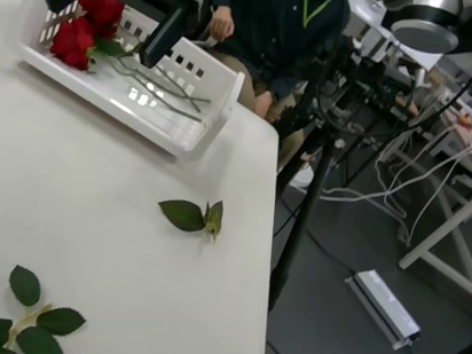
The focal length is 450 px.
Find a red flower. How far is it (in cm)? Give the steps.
Location: (72, 42)
Edges: (67, 63), (80, 17)
Span in the image = sqrt((80 - 67)^2 + (63 - 17)^2) = 48 px
Actual span: about 8.4 cm
Distance from the camera = focal length * actual span / span in the image = 450 * 8.4 / 48 = 78.8 cm
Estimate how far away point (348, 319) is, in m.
2.084
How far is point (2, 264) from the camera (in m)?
0.455
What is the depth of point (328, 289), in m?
2.176
